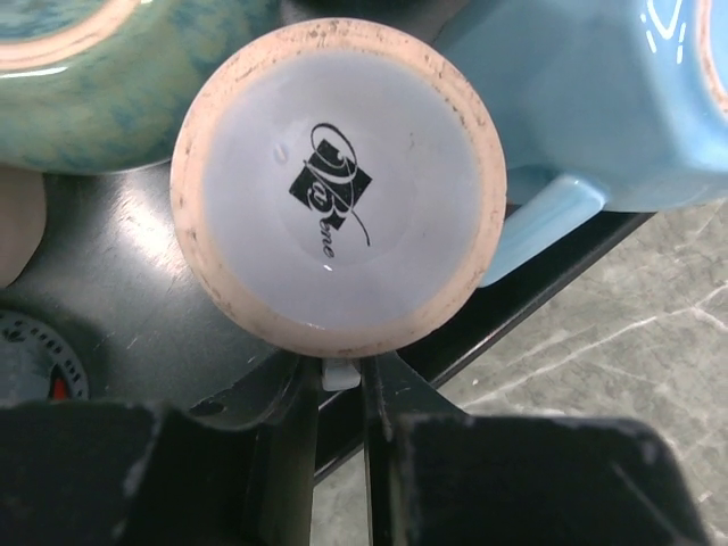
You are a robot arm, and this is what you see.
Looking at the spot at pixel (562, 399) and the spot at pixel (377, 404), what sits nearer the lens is the spot at pixel (377, 404).
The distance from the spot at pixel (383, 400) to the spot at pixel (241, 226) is 4.3 centimeters.
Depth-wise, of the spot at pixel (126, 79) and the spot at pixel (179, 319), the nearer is the spot at pixel (126, 79).
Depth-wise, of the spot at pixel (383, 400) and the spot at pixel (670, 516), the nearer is the spot at pixel (670, 516).
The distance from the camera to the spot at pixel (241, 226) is 8.7 centimeters.
